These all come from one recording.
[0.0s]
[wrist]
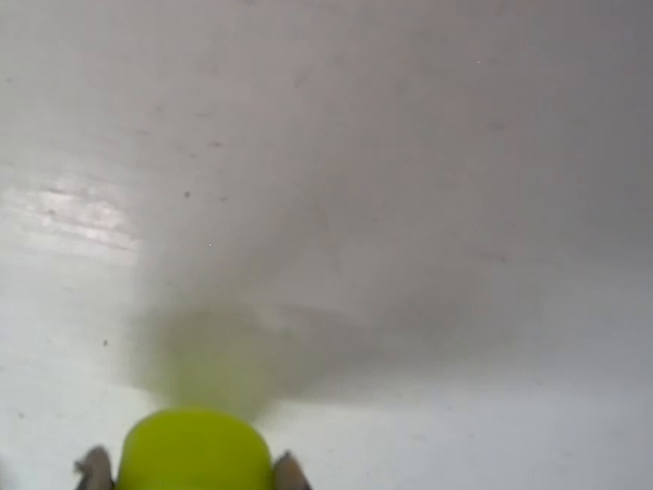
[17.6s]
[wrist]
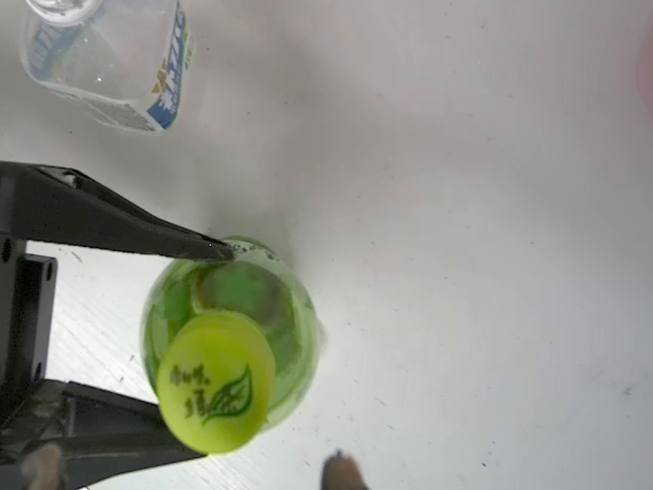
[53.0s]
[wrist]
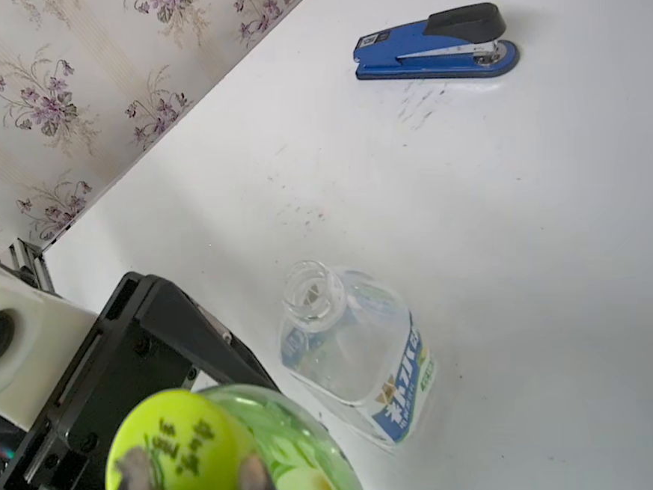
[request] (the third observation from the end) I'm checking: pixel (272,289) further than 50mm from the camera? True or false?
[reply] true
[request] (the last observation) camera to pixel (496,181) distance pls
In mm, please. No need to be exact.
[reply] Close to 481mm.
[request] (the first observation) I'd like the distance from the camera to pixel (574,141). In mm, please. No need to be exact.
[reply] Pixel (574,141) sits about 88mm away.
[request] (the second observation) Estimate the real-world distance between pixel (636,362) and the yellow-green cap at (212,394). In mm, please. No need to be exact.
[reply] Around 337mm.
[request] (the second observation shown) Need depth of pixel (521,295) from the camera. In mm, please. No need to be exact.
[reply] Roughly 375mm.
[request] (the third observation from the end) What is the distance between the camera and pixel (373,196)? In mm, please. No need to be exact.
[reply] I'd estimate 87mm.
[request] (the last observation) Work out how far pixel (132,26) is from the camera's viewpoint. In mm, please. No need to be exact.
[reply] Roughly 658mm.
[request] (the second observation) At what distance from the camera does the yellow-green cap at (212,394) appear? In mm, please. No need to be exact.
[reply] The yellow-green cap at (212,394) sits about 125mm away.
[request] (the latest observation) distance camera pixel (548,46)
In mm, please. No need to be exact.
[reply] 533mm.
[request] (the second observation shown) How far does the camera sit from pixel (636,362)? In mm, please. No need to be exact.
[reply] 387mm or so.
